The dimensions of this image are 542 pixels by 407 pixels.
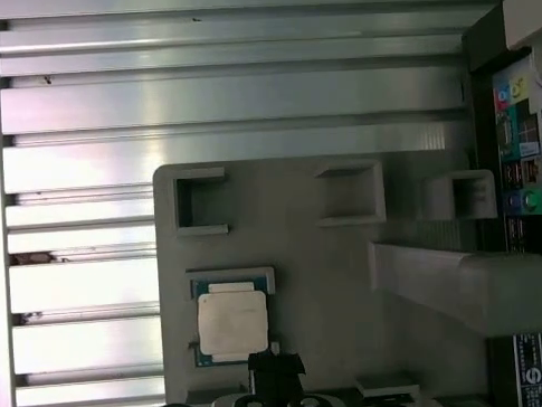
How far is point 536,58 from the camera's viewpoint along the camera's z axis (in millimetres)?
262

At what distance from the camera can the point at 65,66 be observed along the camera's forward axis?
292 millimetres

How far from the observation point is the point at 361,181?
0.29 meters

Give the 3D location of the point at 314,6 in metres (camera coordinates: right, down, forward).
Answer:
(0.031, -0.139, 0.313)

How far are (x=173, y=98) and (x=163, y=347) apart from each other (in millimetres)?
166

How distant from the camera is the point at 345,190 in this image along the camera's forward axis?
0.30m

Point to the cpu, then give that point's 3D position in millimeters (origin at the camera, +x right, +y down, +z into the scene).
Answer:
(231, 325), at (-25, 77, 276)

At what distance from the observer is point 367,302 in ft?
0.98

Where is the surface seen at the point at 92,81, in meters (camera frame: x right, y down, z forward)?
(-0.122, -0.083, 0.294)

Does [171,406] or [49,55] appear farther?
[49,55]

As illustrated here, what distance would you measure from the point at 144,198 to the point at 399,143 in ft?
0.59

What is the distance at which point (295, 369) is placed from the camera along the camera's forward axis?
0.486 feet

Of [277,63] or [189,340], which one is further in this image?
[277,63]

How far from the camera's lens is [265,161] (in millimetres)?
297

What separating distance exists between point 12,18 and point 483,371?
401mm

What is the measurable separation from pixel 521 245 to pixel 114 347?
27.1 cm

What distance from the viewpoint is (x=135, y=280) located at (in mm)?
290
